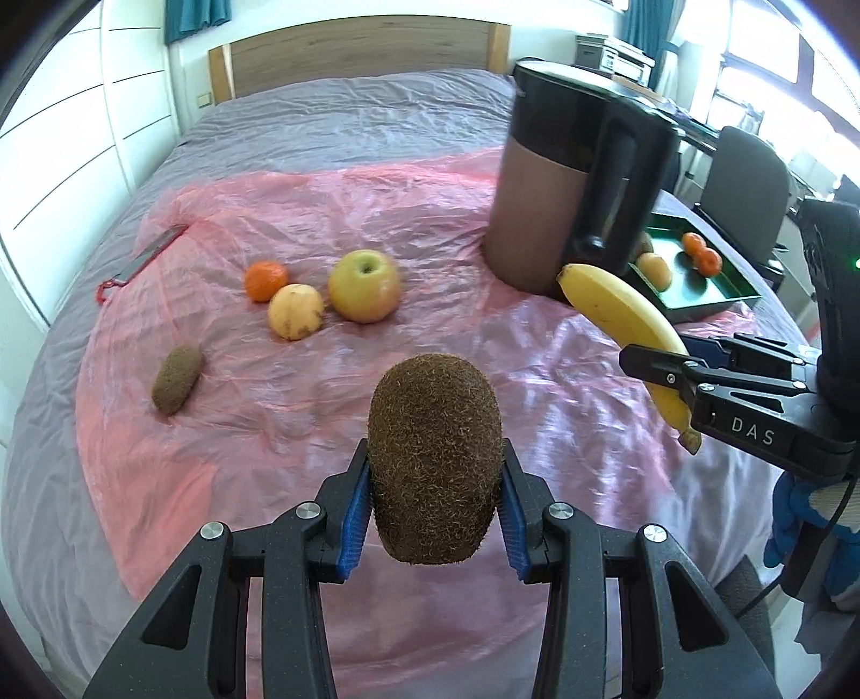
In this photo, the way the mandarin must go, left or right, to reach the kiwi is right.
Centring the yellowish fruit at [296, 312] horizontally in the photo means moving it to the right.
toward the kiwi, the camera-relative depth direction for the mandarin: closer
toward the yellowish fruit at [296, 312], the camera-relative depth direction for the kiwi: farther
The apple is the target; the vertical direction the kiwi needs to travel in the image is up.
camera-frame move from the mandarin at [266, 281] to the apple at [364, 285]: 10.5 cm to the right, 1.4 cm down and 1.6 cm back
